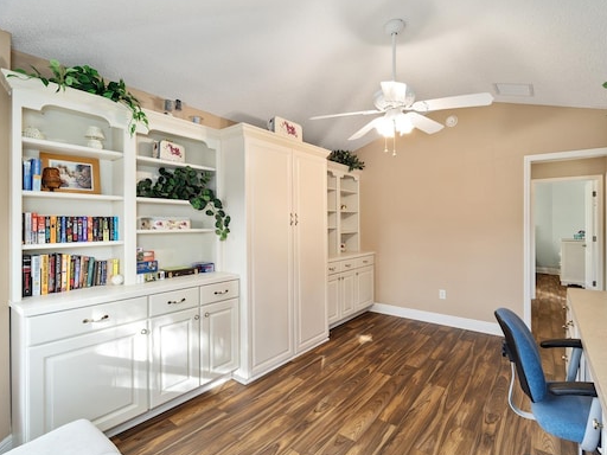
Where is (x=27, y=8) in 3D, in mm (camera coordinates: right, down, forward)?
(-1487, -1181, 1725)

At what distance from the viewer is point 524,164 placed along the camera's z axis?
353 centimetres

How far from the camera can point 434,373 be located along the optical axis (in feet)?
9.14

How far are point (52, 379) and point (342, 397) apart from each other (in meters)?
1.88

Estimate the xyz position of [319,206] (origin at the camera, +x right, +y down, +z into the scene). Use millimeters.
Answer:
(177, -224, 3428)

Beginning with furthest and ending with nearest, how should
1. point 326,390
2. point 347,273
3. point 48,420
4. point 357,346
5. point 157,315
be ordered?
point 347,273 > point 357,346 > point 326,390 > point 157,315 > point 48,420

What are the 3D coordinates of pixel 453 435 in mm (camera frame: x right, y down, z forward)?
(953, 1320, 1982)

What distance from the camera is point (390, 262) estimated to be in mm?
4494

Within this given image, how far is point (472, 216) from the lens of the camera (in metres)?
3.87

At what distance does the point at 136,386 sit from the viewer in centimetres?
205

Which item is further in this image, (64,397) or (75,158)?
(75,158)

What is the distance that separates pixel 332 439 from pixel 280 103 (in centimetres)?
288

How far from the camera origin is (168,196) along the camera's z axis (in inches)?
102

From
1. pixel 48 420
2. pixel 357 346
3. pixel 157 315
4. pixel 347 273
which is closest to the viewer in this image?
pixel 48 420

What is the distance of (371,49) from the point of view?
2.58 metres

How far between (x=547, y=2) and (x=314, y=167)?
2.11m

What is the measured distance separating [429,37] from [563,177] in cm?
367

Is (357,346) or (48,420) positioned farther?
(357,346)

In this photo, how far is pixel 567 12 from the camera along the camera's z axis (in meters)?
1.87

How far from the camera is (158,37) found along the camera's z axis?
211cm

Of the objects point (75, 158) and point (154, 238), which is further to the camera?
point (154, 238)

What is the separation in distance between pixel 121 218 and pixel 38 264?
552mm

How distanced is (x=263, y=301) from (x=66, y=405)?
4.80 feet
